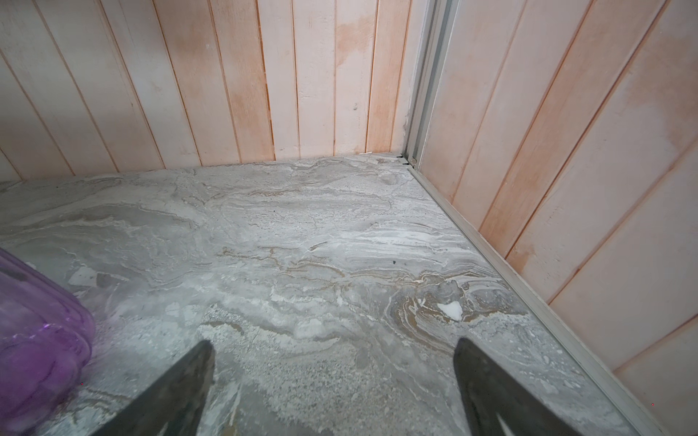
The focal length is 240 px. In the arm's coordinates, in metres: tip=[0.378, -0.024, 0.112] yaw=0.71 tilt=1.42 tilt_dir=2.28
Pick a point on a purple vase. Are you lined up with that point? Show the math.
Purple vase: pixel (47, 326)
Where the gripper would land if it went straight down: below the image
Gap right in the image: about -0.179 m
Gap up in the image: about 0.040 m
Image right, in the arm's axes = (cos(yaw), sin(yaw)) = (cos(0.71), sin(0.71)) = (0.758, 0.652)
Image up, in the arm's axes = (-sin(yaw), cos(yaw)) = (-0.652, 0.758)
Move = gap right * image right + gap up * image up = -0.179 * (0.758, 0.652) + 0.040 * (-0.652, 0.758) = (-0.162, -0.086) m
New position = tip + move = (0.378, -0.024) + (-0.162, -0.086) = (0.216, -0.110) m
Length of the move = sqrt((-0.162)^2 + (-0.086)^2) = 0.183 m
Lined up (within 0.02 m)? 0.183 >= 0.02, so no
